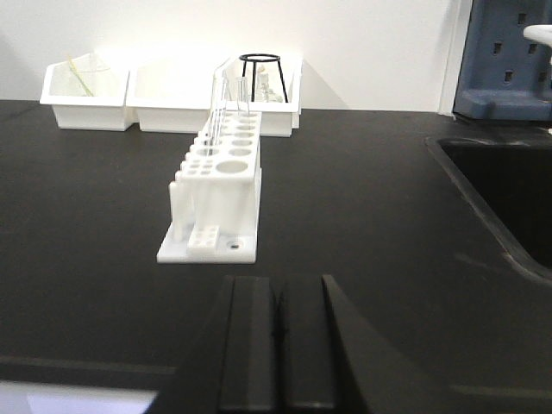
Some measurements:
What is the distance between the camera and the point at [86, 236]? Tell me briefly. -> Seen from the camera, the point at [86, 236] lies at a depth of 46.8 centimeters.
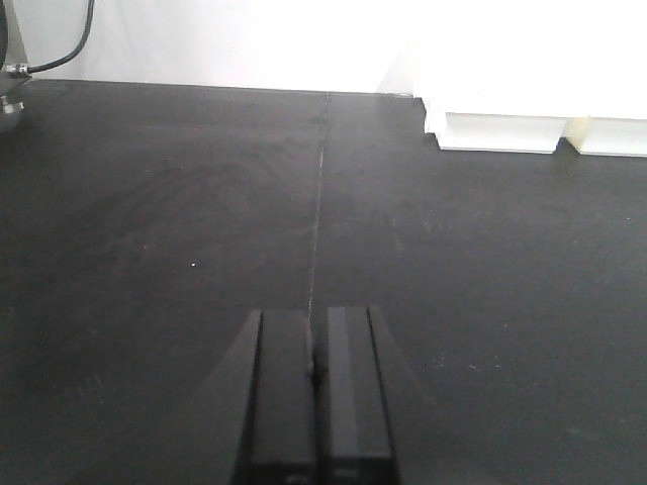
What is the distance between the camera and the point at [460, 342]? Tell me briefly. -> Seen from the camera, the point at [460, 342] lies at a depth of 33.2 centimeters.
